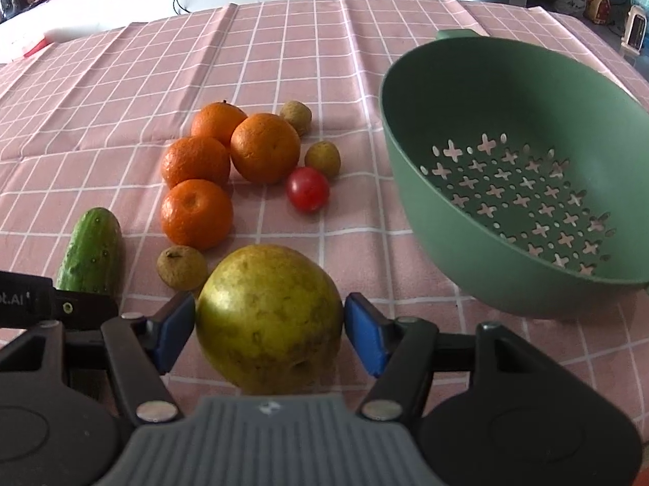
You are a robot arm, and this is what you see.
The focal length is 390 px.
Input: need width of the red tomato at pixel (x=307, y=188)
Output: 2.7 centimeters
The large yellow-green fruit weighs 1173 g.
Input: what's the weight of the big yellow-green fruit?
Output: 1173 g
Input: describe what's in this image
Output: A gripper with blue finger pads is at a large yellow-green fruit on a pink checked tablecloth, with small orange fruits, a cucumber, a small red fruit, some little brownish round items and a green colander nearby.
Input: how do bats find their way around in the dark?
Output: Many bats use echolocation, making calls and listening for the echoes.
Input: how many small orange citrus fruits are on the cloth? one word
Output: Four
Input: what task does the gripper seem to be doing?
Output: picking up a round fruit
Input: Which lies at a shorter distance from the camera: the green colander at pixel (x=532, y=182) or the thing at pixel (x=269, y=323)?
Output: The thing at pixel (x=269, y=323)
